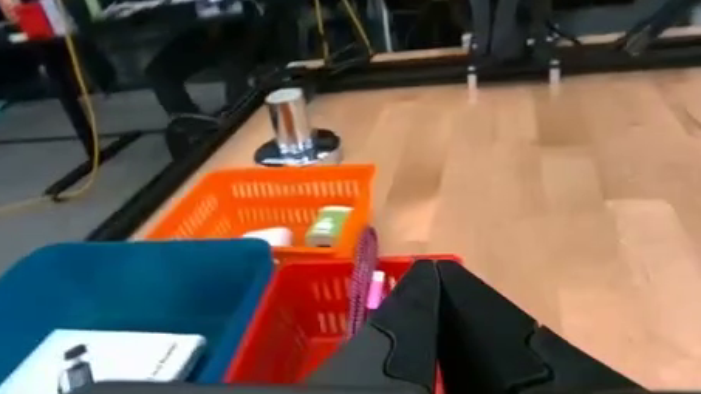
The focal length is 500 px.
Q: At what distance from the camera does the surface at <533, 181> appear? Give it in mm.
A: 433 millimetres
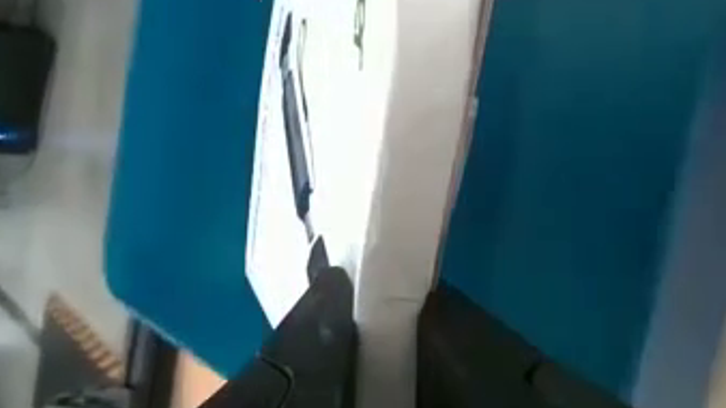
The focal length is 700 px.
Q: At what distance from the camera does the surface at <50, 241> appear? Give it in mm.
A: 2237 millimetres
